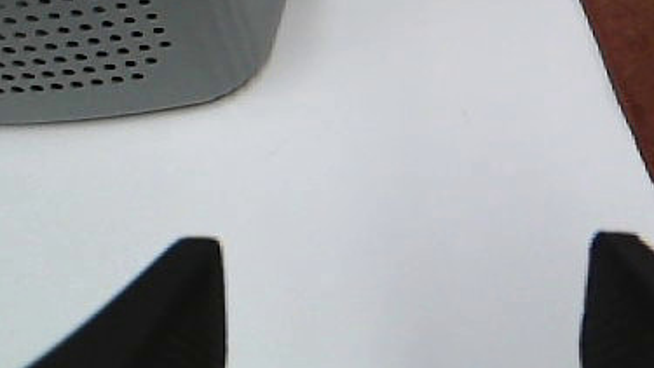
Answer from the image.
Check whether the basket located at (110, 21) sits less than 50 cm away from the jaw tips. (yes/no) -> Yes.
